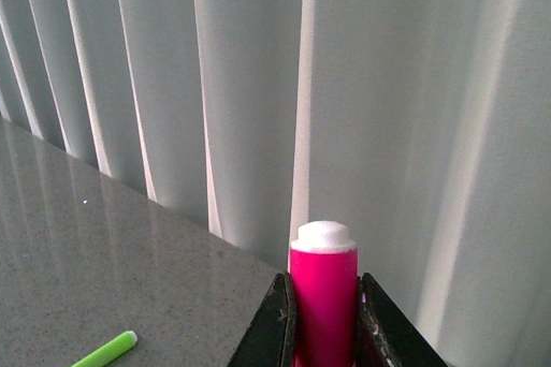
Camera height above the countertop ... 309 mm
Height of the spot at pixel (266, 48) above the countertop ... 253 mm
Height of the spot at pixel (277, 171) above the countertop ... 111 mm
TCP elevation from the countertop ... 246 mm
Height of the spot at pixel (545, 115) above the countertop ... 238 mm
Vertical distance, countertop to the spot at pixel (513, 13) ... 299 mm
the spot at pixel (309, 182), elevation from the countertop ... 136 mm
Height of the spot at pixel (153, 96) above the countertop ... 175 mm
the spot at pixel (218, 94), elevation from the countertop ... 201 mm
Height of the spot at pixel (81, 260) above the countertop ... 0 mm
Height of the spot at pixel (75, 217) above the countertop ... 0 mm
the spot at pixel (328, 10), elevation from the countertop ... 293 mm
